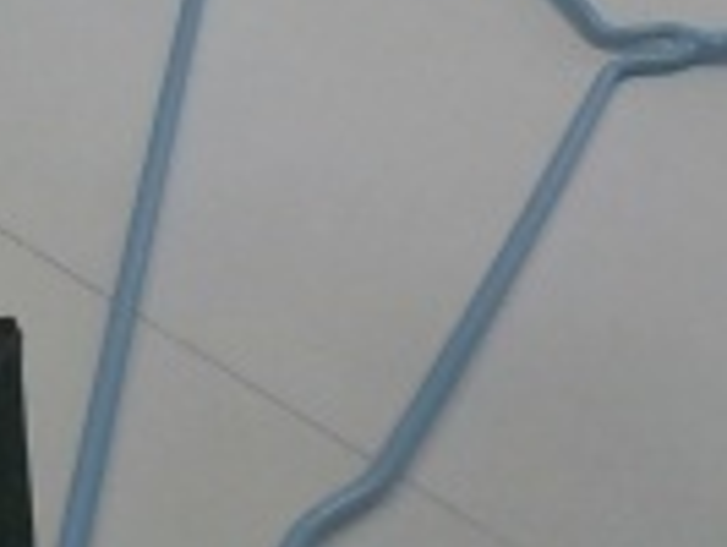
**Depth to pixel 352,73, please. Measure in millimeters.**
280

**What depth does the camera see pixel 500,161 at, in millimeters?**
257

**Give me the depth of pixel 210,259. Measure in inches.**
9.4

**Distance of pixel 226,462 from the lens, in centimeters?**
20.3

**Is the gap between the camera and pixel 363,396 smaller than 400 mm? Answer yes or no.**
Yes.

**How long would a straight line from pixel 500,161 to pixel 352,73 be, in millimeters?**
45

